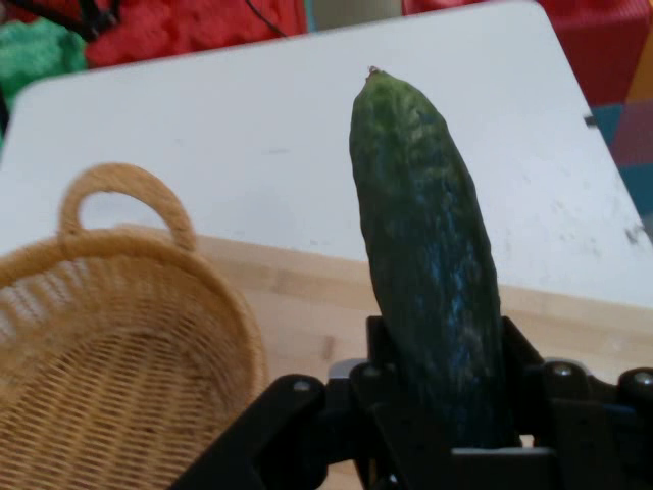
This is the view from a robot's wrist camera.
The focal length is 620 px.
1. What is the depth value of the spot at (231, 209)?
0.570 metres
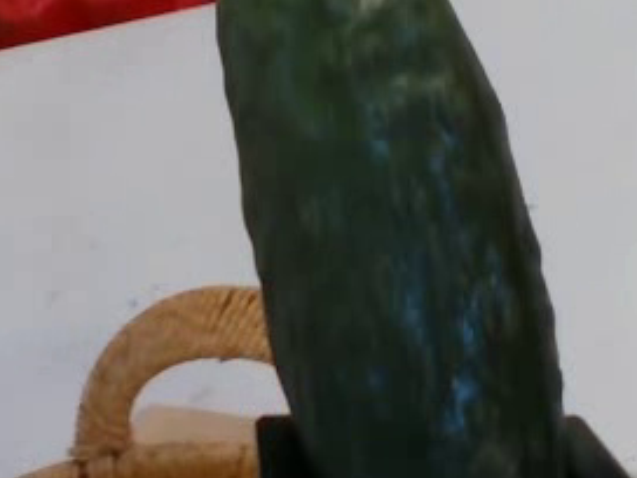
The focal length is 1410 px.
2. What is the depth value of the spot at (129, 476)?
0.419 metres
